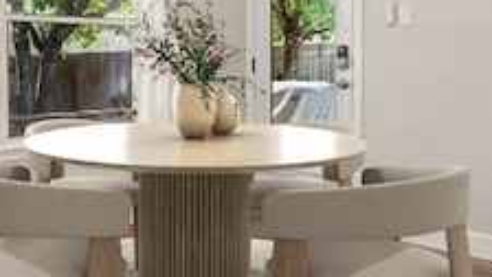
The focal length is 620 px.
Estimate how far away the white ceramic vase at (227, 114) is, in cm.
249.4
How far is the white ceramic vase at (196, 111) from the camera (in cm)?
239.6
